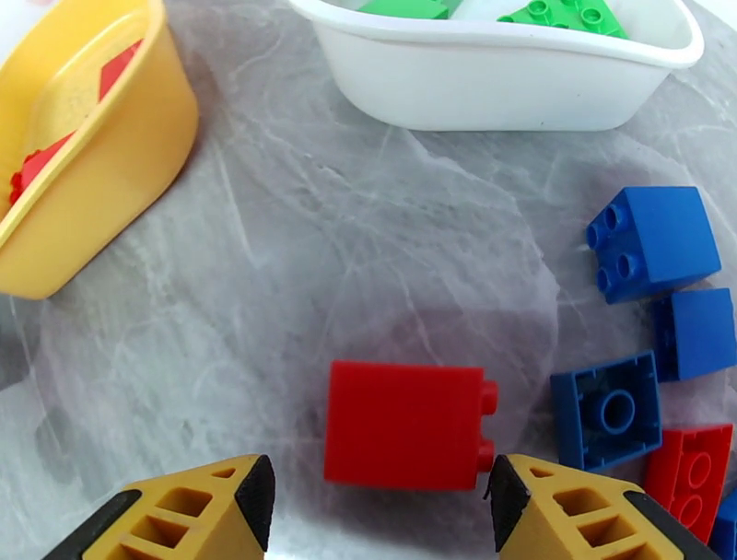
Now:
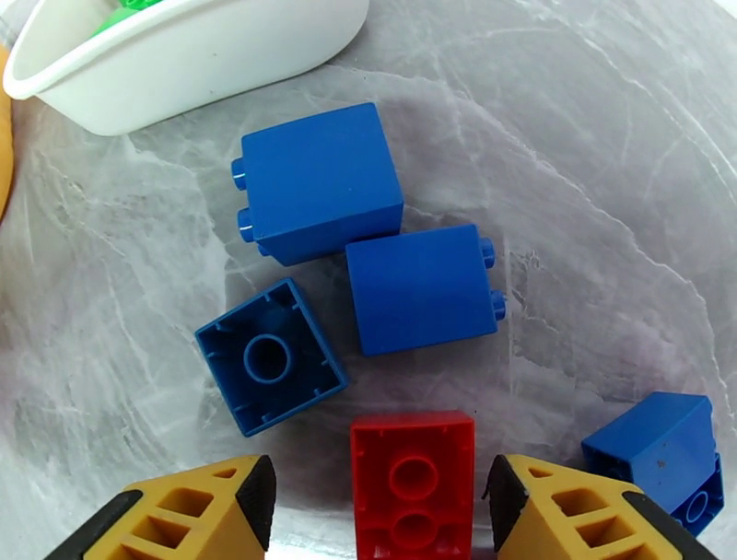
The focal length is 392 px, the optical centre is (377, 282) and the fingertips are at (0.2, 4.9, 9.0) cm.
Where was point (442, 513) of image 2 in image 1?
[706, 496]
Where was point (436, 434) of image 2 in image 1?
[715, 436]
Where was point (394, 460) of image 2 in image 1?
[693, 457]
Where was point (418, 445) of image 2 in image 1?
[706, 444]
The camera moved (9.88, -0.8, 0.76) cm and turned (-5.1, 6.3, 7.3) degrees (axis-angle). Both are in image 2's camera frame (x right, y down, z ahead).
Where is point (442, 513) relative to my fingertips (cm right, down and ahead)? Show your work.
In image 1: (706, 496)
Lens distortion: too large to triangulate
Depth by eye ≈ 9.0 cm
Right of the camera ≈ 1.7 cm
Down from the camera ≈ 6.2 cm
From the fingertips = (right, down, depth) − fingertips = (1.7, 6.2, 9.0) − (0.2, 4.9, 9.0) = (1.5, 1.3, 0.0) cm
Would closing now pinch that exact spot? maybe
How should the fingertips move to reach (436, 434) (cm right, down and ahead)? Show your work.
In image 1: (715, 436)
Lens distortion: too large to triangulate
Depth by eye ≈ 9.3 cm
Right of the camera ≈ 1.5 cm
Down from the camera ≈ 3.9 cm
From the fingertips = (right, down, depth) − fingertips = (1.5, 3.9, 9.3) − (0.2, 4.9, 9.0) = (1.3, -1.0, 0.3) cm
Would closing now pinch that exact spot? maybe
